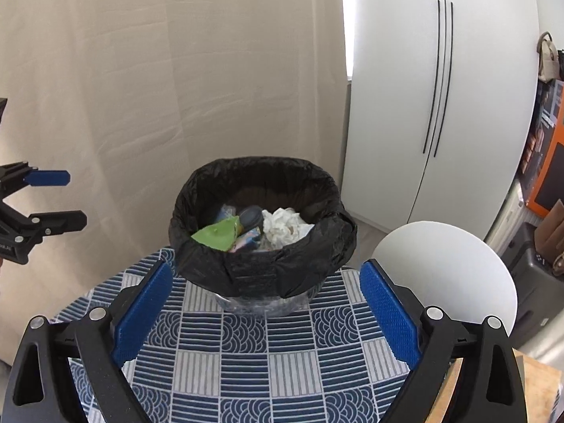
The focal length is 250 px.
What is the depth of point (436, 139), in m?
0.96
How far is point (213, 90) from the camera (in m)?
0.66
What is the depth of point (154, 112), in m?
0.56
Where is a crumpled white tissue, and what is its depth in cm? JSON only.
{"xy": [283, 227], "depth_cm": 35.9}
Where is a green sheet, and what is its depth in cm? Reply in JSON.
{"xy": [215, 235], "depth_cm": 34.8}
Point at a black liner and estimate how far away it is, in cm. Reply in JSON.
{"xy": [263, 269], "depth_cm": 25.6}
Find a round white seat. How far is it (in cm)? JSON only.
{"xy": [443, 269], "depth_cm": 40.4}
